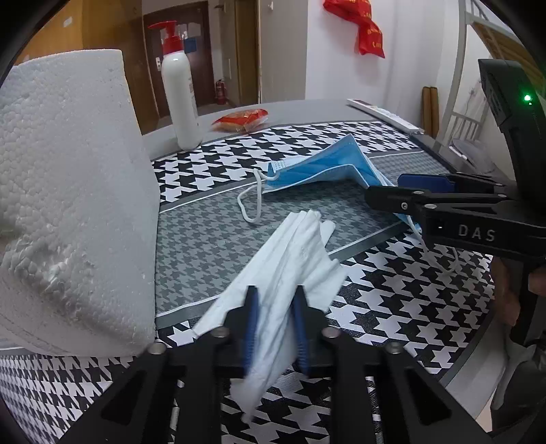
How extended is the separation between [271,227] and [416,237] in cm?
13.2

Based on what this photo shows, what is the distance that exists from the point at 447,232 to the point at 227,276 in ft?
0.450

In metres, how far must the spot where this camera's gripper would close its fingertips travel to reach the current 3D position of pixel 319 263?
0.036

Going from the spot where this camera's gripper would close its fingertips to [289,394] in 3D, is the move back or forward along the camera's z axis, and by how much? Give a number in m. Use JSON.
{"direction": "back", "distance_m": 0.038}

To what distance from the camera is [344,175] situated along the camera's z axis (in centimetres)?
18.3

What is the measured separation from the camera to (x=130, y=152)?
12.3 cm

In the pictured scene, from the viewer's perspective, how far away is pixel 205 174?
222mm

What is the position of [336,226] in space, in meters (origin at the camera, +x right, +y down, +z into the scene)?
(0.051, -0.009, 0.169)

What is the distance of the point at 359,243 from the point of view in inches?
6.21

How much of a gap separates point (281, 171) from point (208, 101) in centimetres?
380.6

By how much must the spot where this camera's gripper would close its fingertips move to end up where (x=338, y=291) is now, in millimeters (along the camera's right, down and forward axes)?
(43, 1, 2)

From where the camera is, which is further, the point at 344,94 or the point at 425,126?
the point at 425,126

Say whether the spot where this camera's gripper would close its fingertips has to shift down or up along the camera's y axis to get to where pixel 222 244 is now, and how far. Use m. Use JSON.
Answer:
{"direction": "up", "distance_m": 0.030}

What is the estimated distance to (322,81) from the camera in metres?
1.053

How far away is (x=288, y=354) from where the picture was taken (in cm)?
10.2

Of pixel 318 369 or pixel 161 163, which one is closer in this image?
pixel 318 369

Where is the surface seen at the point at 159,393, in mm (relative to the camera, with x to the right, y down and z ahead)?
(-34, 47, 43)

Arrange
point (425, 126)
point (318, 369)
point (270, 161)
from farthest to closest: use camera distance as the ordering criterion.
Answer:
point (425, 126) > point (270, 161) > point (318, 369)

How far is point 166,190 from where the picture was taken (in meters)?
0.207

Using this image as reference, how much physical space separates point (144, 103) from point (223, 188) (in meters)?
2.879

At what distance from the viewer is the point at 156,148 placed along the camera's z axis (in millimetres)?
284

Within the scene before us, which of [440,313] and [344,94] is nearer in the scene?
[440,313]

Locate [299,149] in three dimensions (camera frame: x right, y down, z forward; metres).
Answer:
(0.031, -0.114, 0.255)

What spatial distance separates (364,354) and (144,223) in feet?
0.531

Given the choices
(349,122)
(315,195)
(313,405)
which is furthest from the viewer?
(349,122)

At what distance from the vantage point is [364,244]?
0.157 metres
